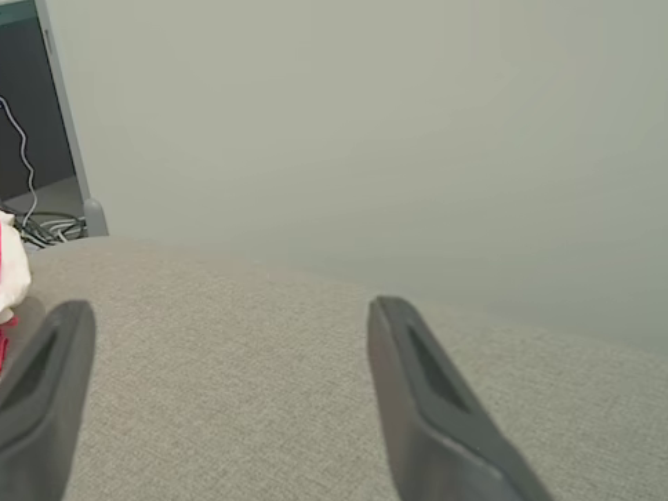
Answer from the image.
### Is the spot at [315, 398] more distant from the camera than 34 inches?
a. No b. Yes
a

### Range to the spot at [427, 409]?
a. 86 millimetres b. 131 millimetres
a

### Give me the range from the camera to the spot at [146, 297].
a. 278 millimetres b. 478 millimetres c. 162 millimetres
b

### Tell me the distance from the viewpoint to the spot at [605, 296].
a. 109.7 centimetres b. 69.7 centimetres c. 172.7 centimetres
b

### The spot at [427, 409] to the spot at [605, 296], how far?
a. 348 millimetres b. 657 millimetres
b

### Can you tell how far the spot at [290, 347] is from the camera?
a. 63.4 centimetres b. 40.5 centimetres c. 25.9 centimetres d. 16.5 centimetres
b

